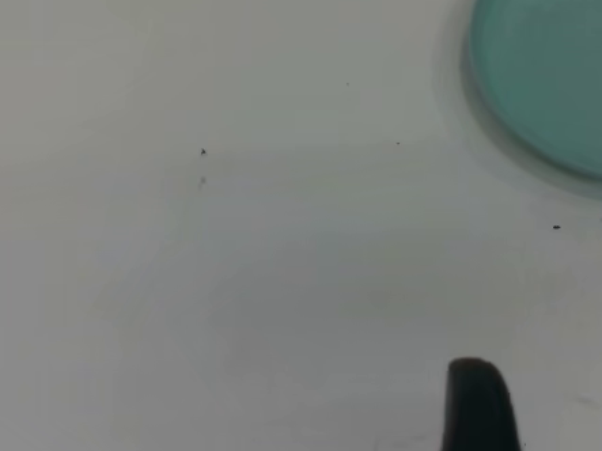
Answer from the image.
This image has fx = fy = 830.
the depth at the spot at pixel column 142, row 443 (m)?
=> Roughly 0.432 m
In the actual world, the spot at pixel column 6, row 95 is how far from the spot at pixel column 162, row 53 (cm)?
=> Roughly 10.1 cm
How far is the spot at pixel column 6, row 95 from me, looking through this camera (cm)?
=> Roughly 54.5 cm
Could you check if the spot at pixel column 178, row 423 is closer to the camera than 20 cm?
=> No
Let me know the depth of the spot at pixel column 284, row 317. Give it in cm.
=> Roughly 45.5 cm
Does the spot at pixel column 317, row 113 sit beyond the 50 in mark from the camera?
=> No
